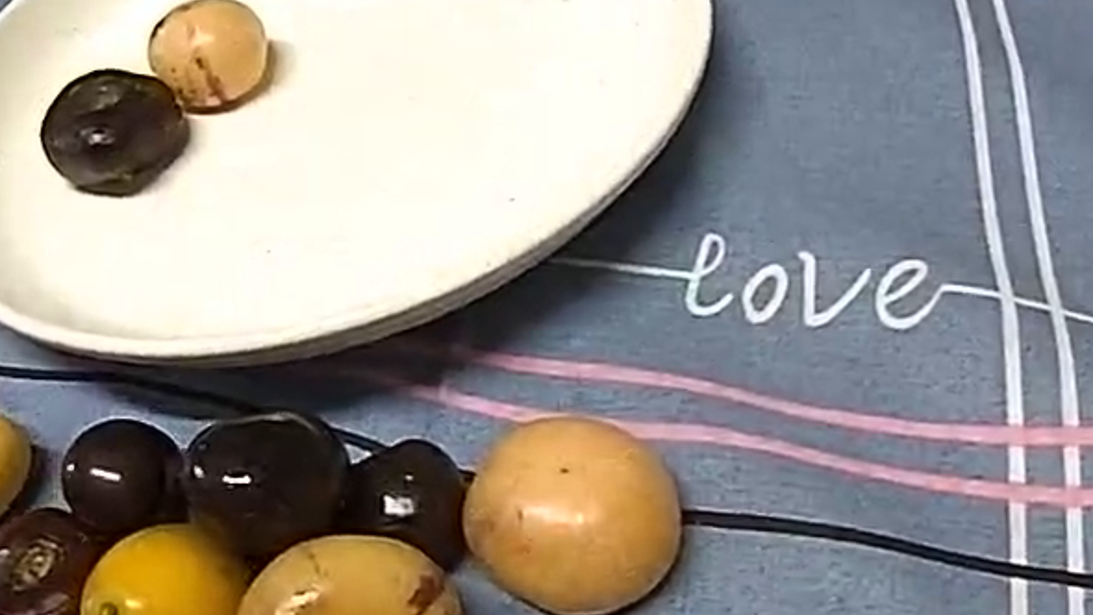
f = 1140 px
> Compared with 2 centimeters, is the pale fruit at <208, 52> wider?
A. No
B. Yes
B
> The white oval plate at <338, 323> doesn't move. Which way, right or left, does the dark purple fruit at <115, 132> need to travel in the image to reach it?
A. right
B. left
A
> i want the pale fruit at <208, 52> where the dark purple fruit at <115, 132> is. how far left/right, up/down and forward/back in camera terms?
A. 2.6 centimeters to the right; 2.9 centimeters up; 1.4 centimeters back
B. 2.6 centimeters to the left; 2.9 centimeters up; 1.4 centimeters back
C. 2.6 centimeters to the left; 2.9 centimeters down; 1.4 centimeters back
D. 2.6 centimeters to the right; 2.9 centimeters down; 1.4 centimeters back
C
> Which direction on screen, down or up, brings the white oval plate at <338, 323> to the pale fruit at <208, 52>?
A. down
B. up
B
